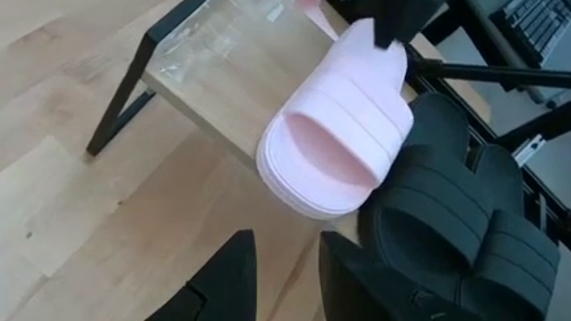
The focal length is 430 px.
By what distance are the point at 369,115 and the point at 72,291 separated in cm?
28.4

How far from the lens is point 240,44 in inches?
14.73

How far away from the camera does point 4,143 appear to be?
0.363m

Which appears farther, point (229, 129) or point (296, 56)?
point (296, 56)

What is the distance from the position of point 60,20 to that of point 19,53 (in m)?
0.066

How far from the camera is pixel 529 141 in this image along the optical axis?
0.779m

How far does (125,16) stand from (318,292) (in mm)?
397

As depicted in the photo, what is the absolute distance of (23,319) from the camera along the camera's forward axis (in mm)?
317

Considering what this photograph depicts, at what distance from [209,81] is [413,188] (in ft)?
0.591

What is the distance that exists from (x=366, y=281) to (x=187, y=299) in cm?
3.2

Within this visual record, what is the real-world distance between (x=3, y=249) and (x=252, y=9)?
0.301 m

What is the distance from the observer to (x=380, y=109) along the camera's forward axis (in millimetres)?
346

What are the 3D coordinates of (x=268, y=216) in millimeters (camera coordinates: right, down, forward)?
(-21, 65, 500)

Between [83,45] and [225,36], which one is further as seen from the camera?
[83,45]

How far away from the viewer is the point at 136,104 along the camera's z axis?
1.510 ft

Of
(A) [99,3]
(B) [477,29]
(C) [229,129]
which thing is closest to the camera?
(C) [229,129]

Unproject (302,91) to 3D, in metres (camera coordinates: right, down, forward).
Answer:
(0.012, -0.054, 0.337)

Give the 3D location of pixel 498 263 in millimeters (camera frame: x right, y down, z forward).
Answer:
(172, 84, 362)

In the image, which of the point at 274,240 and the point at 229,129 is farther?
the point at 274,240

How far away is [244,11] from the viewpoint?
39.6 centimetres

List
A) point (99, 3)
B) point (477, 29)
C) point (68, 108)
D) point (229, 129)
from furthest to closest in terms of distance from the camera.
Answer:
point (477, 29), point (99, 3), point (68, 108), point (229, 129)

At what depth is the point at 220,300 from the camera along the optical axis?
6.8 centimetres

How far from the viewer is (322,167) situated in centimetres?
32.6
